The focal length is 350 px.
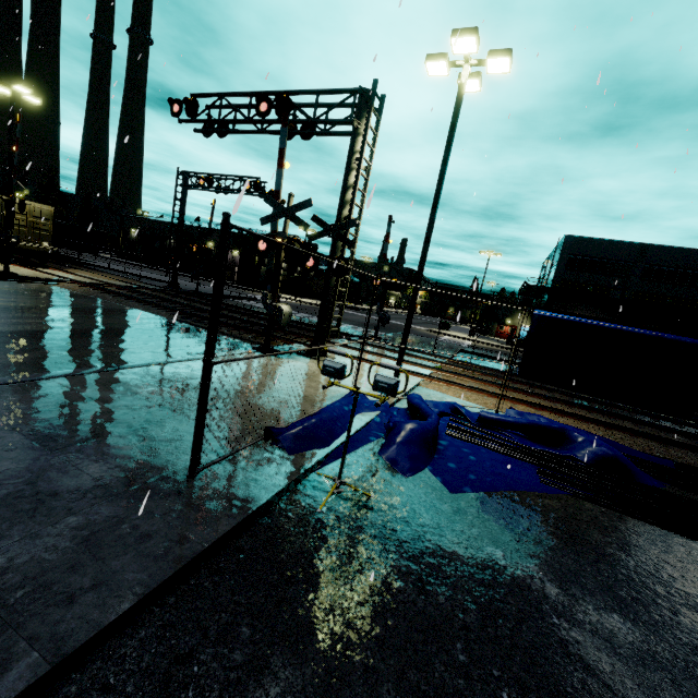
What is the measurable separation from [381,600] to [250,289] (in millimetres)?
50501

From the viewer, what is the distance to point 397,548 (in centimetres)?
395

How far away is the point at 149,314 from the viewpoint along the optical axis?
15.9 m

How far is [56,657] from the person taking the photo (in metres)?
2.17

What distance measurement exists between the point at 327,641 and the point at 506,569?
2.30 metres

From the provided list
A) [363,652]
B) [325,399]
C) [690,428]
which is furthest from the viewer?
[690,428]

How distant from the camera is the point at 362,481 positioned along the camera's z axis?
17.0 feet

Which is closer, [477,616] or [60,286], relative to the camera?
[477,616]

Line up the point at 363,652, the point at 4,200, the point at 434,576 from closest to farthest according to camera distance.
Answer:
the point at 363,652
the point at 434,576
the point at 4,200

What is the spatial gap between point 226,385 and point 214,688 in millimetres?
5913

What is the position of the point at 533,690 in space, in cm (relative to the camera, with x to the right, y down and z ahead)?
(143, 264, 269)

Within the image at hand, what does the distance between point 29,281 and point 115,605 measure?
22.0 metres

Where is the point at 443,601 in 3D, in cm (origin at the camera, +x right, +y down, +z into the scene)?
(91, 242, 335)

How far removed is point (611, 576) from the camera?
420cm

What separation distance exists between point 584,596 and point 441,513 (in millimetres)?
1687

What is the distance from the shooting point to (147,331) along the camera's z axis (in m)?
12.6

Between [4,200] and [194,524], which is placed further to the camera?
[4,200]

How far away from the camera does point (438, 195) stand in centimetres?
1088

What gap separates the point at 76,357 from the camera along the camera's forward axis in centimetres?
841

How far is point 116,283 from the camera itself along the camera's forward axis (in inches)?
928

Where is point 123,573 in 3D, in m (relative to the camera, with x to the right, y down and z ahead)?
(-1.82, 1.81, 2.82)

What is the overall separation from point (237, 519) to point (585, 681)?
334cm

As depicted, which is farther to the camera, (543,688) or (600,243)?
(600,243)
